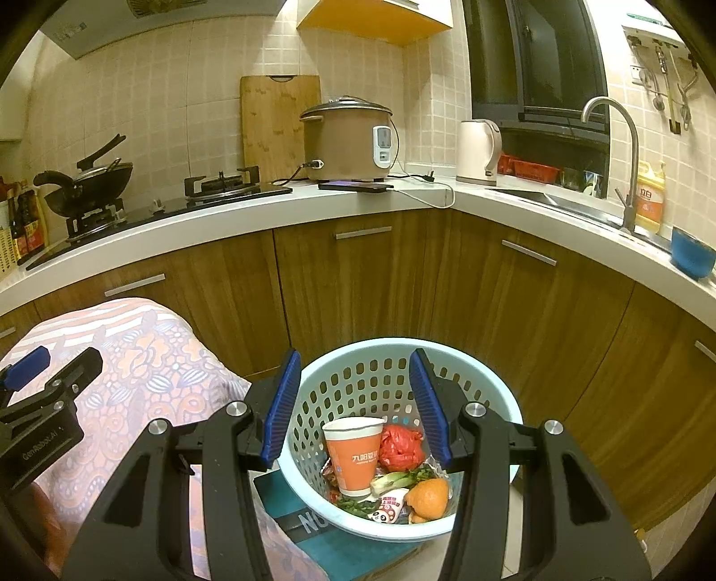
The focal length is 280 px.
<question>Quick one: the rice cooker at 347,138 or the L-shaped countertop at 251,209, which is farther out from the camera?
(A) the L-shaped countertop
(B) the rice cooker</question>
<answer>B</answer>
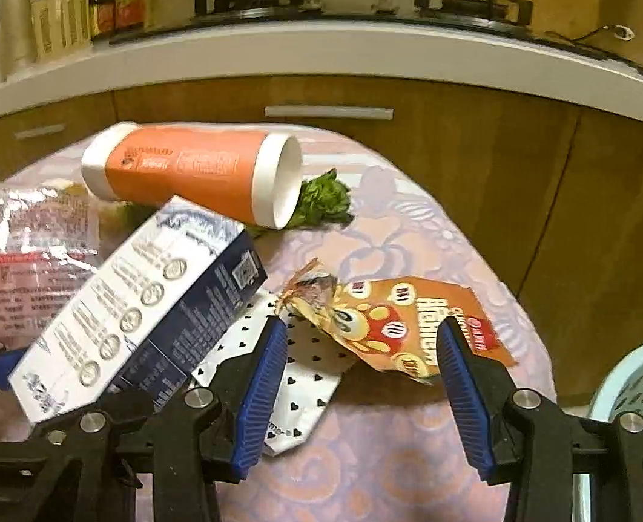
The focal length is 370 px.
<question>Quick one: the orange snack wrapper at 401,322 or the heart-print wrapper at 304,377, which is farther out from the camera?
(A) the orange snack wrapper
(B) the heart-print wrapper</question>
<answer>A</answer>
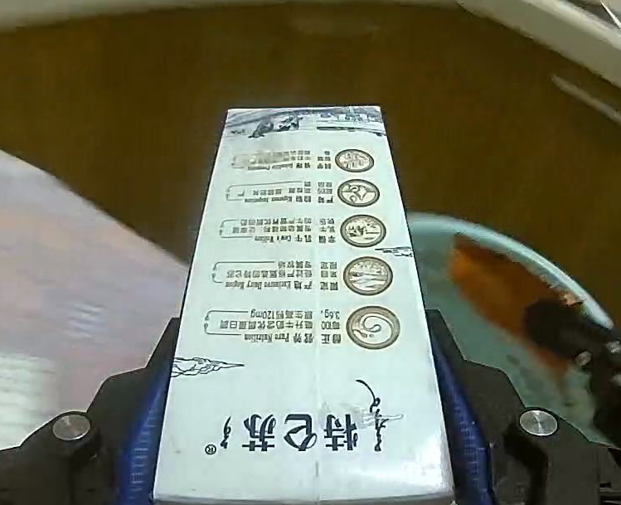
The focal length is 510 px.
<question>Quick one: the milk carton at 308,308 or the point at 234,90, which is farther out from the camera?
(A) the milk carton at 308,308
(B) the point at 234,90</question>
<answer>B</answer>
